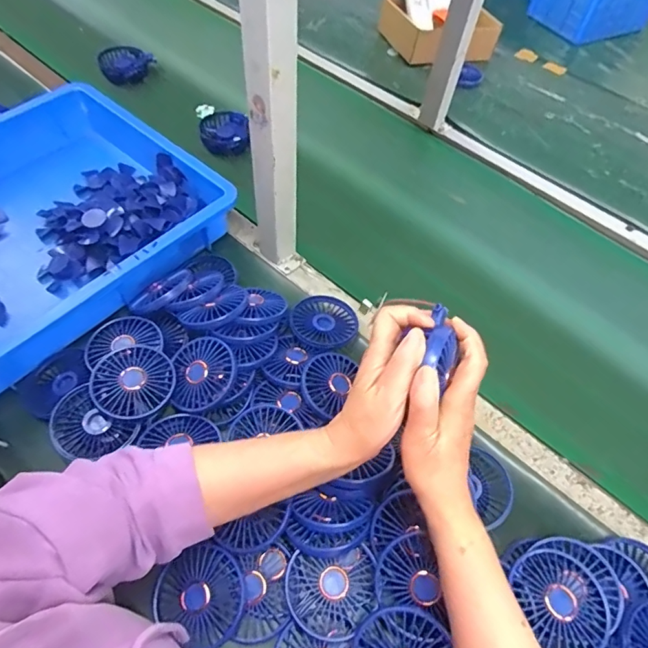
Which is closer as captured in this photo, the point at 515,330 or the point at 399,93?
the point at 515,330

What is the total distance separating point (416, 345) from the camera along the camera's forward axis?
36.5 centimetres

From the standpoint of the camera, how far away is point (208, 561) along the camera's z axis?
0.441 metres

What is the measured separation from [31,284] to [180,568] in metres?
0.410

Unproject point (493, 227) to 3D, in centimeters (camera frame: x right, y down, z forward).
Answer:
(27.4, -15.7, 76.2)

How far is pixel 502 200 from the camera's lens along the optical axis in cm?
76.6

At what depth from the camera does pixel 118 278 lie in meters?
0.554

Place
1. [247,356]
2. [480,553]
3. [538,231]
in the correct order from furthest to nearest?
[538,231], [247,356], [480,553]

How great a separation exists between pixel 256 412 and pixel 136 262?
23.4cm

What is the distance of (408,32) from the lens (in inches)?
37.78

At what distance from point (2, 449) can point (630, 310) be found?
2.685 feet

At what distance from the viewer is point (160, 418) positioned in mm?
519

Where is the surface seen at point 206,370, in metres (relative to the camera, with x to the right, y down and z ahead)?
(-0.131, 0.052, 0.526)

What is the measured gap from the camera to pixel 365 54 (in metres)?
1.013

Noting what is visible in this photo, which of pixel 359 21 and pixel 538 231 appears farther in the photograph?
pixel 359 21

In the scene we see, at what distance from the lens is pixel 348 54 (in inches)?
40.61

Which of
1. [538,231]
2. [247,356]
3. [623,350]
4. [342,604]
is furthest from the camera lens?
[538,231]

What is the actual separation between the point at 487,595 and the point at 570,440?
1.355 ft

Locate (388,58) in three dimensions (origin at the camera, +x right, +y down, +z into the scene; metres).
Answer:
(0.136, -0.562, 0.996)

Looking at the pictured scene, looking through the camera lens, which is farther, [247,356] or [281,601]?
[247,356]

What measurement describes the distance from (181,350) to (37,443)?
18.1 centimetres

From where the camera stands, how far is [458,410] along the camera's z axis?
14.65 inches

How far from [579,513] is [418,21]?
3.243 feet
